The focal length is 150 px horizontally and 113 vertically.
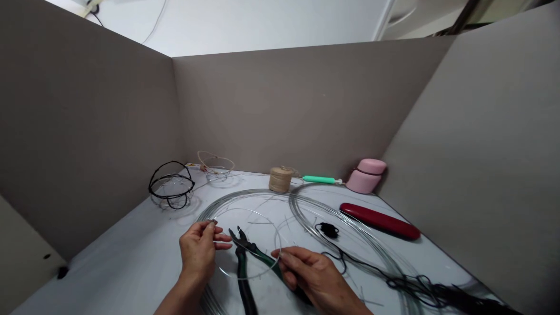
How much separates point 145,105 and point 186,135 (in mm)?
263

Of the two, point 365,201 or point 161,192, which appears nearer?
point 161,192

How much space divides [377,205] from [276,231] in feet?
1.266

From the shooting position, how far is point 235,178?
65.0cm

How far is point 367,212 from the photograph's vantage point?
58.5 cm

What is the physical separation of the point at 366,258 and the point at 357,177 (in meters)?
0.356

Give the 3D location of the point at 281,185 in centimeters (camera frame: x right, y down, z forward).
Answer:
(-0.3, 13.1, 58.8)

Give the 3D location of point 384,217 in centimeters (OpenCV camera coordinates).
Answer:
(26.8, 22.4, 57.7)

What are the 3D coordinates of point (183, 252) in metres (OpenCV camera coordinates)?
(-0.156, 0.212, 0.223)

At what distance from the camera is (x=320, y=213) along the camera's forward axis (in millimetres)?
549

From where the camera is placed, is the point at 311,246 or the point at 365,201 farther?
the point at 365,201

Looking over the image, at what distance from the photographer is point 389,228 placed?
54.7 centimetres

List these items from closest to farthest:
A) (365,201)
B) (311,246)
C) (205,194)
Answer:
(311,246) < (205,194) < (365,201)

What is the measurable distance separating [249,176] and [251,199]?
0.582 feet

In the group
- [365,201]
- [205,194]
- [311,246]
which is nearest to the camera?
[311,246]

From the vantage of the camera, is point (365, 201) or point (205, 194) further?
point (365, 201)

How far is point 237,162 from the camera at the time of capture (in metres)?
0.905

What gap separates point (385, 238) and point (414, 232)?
0.078 metres

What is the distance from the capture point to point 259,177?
706mm

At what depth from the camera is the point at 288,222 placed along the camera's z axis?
1.570ft

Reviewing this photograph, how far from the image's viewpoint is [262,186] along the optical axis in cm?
63.9

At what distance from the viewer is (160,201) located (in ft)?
1.339

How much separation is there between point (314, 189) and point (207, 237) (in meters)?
0.503
